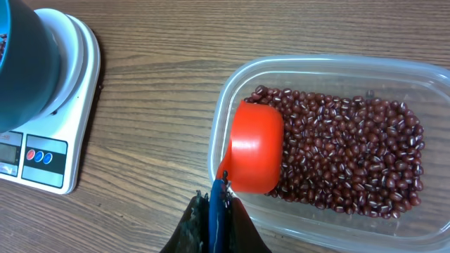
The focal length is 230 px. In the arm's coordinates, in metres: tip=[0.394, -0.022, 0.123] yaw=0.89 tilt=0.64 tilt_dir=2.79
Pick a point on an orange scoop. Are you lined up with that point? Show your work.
Orange scoop: pixel (250, 162)
Going straight down, the gripper lands at: (222, 209)
Gap right in the image ≈ 0.006 m
Gap up in the image ≈ 0.019 m
Image right, in the arm's axes = (cos(yaw), sin(yaw)) = (cos(0.89), sin(0.89)) = (0.629, 0.777)
Image up, in the arm's axes = (-sin(yaw), cos(yaw)) = (-0.777, 0.629)
Move = gap right * image right + gap up * image up = 0.006 * (0.629, 0.777) + 0.019 * (-0.777, 0.629) = (-0.011, 0.017) m
New position = tip + move = (0.394, -0.022) + (-0.011, 0.017) = (0.383, -0.005) m
Length of the move = sqrt((-0.011)^2 + 0.017^2) = 0.02025 m
Lined up (within 0.02 m)? 0.02025 >= 0.02, so no
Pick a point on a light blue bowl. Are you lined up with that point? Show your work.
Light blue bowl: pixel (30, 60)
Going straight down, the gripper lands at: (222, 209)
Gap right in the image ≈ -0.198 m
Gap up in the image ≈ 0.112 m
Image right, in the arm's axes = (cos(yaw), sin(yaw)) = (cos(0.89), sin(0.89)) = (0.629, 0.777)
Image up, in the arm's axes = (-sin(yaw), cos(yaw)) = (-0.777, 0.629)
Move = gap right * image right + gap up * image up = -0.198 * (0.629, 0.777) + 0.112 * (-0.777, 0.629) = (-0.212, -0.083) m
New position = tip + move = (0.394, -0.022) + (-0.212, -0.083) = (0.182, -0.105) m
Length of the move = sqrt((-0.212)^2 + (-0.083)^2) = 0.228 m
Lined up (within 0.02 m)? 0.228 >= 0.02, so no
